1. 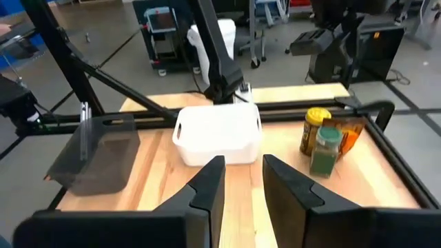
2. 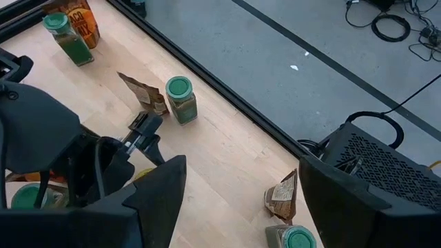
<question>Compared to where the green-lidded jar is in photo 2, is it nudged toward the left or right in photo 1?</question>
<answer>right</answer>
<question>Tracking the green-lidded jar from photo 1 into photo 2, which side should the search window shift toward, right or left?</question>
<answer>left</answer>
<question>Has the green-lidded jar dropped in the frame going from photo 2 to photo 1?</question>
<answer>yes</answer>
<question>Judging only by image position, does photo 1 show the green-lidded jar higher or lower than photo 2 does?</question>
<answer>lower</answer>
